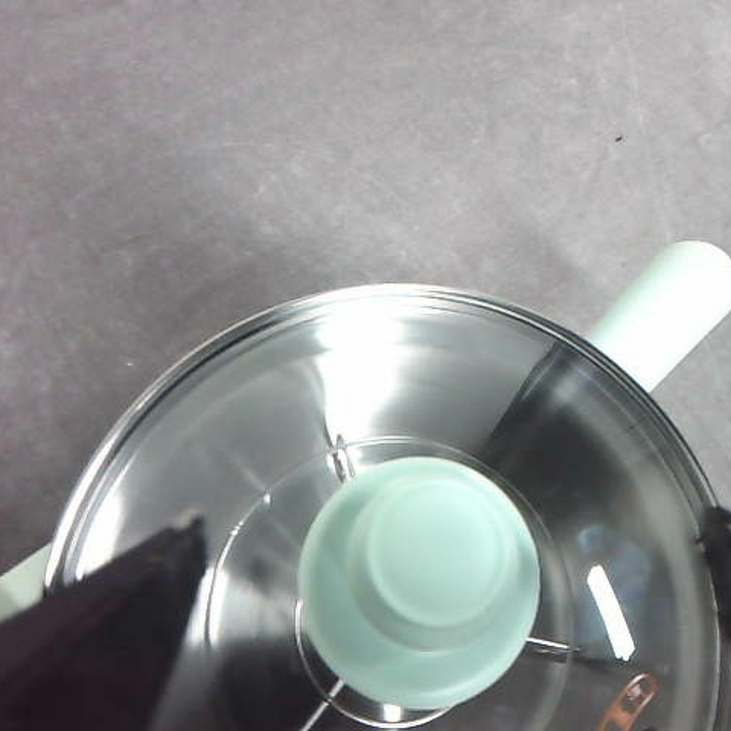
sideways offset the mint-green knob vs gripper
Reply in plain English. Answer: Should be 0.7 centimeters left.
